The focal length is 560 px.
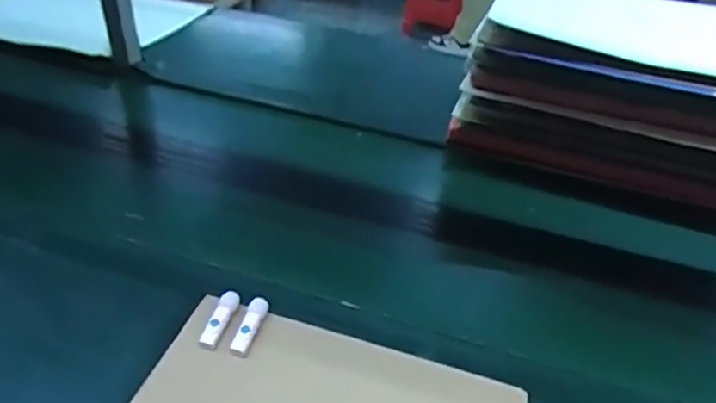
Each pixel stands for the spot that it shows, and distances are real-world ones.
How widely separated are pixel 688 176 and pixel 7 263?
998 mm

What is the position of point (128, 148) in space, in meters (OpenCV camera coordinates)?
(-0.420, -0.097, 1.033)

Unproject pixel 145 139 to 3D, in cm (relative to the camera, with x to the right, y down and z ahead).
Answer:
(-38.8, -11.4, 102.8)

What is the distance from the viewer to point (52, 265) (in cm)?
76.3

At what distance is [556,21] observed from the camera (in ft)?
3.221

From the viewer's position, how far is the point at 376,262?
77.6 centimetres

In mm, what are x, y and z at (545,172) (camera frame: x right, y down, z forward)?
(309, -48, 932)

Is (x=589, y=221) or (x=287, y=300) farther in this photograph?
(x=589, y=221)

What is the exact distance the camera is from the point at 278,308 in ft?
2.019

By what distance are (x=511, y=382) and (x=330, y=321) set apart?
0.644 ft

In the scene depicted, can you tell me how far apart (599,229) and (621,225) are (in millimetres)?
34

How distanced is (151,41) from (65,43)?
218 mm

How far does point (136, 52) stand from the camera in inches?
42.89

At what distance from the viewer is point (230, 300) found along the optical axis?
59.8cm

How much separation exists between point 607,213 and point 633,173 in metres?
0.075

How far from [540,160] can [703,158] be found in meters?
0.232

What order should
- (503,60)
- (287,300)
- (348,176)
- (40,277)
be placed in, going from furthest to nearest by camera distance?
(348,176) > (503,60) > (40,277) > (287,300)

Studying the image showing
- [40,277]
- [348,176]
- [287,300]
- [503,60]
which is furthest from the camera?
[348,176]

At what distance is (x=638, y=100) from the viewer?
82.5 centimetres

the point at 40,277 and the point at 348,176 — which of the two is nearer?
the point at 40,277

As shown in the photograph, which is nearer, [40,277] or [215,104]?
[40,277]

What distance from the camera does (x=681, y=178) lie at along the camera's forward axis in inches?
34.27

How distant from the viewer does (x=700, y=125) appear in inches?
32.25
